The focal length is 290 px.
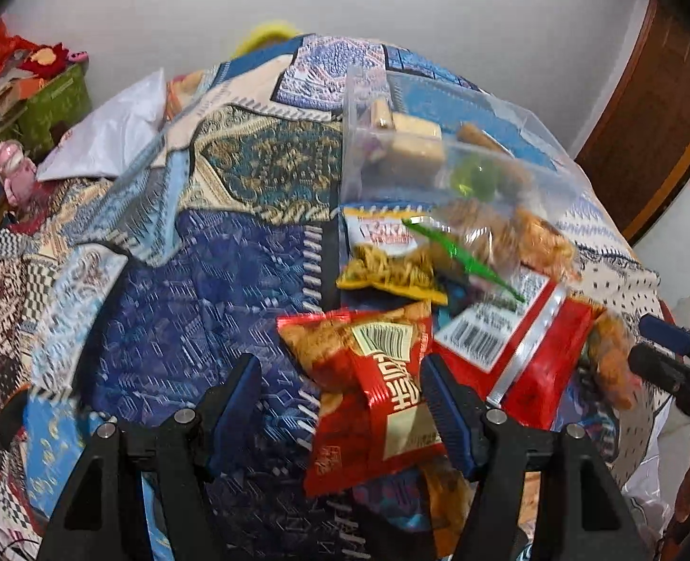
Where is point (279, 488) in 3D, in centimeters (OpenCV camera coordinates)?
(-3.2, 10.2, 11.5)

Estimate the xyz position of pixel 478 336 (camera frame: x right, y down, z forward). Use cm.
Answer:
(7.3, 3.0, 14.5)

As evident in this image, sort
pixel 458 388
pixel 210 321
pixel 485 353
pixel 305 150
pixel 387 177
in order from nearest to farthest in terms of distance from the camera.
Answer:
1. pixel 458 388
2. pixel 485 353
3. pixel 210 321
4. pixel 387 177
5. pixel 305 150

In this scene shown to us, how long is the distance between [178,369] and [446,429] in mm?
156

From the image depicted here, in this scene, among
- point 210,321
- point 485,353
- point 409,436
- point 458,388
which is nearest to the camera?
point 458,388

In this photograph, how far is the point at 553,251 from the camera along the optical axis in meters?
0.168

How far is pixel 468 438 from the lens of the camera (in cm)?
6.6

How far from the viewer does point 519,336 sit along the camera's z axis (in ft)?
0.436

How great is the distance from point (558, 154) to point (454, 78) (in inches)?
13.80

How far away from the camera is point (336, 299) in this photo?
0.604ft

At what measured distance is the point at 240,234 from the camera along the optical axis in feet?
0.678

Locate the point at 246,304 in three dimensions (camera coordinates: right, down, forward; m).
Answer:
(-0.062, 0.015, 0.176)

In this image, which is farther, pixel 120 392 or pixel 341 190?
pixel 341 190

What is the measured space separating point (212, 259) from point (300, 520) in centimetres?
16.9

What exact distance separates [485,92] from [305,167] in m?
0.531

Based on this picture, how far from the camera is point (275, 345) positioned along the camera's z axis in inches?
6.50

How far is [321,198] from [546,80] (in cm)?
188.9

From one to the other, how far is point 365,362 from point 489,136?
298 mm

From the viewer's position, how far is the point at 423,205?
0.245m

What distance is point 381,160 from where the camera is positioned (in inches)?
8.34

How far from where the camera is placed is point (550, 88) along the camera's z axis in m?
1.169

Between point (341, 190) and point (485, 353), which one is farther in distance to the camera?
point (341, 190)

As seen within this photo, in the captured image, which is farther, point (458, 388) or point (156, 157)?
point (156, 157)
